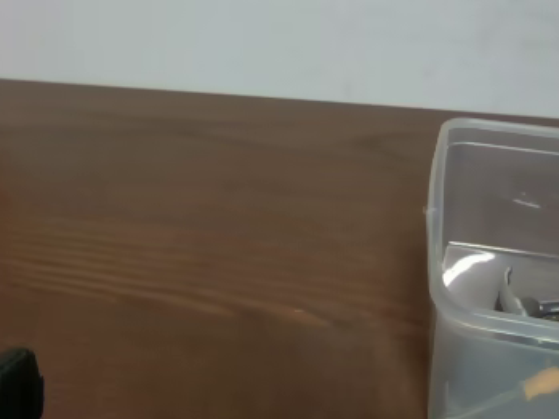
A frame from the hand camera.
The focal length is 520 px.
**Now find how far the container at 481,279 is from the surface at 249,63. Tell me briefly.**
They're about 0.371 m apart.

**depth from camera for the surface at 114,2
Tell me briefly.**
0.589 m or so.

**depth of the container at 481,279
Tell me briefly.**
Roughly 0.355 m from the viewpoint.

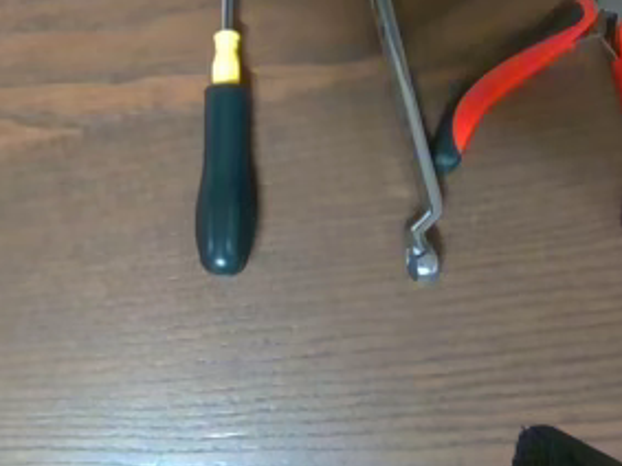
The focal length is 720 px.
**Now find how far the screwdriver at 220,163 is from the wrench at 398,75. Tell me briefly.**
They're about 0.077 m apart.

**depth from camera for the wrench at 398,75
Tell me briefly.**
0.291 m or so.

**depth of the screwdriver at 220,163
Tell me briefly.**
Roughly 0.281 m from the viewpoint.

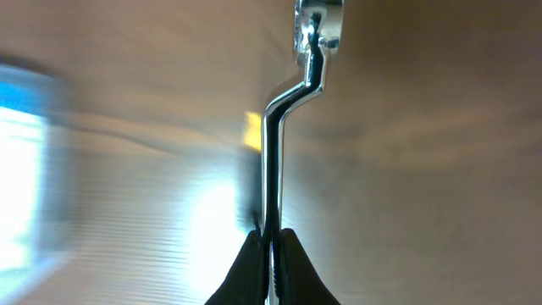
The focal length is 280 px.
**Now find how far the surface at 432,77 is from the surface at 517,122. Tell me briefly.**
They're about 0.063 m apart.

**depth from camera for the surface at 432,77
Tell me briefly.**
0.180 m or so.

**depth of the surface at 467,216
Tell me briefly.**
Roughly 0.195 m from the viewpoint.

